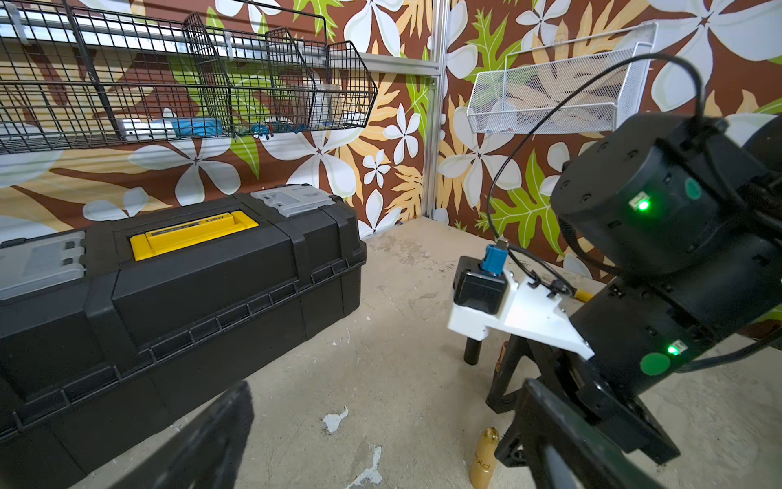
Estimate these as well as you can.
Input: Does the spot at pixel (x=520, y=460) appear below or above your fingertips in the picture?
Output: below
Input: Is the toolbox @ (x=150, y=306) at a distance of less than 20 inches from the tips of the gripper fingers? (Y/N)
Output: Y
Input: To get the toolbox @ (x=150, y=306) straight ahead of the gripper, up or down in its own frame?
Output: down
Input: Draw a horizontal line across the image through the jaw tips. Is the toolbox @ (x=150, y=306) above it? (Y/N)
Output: Y
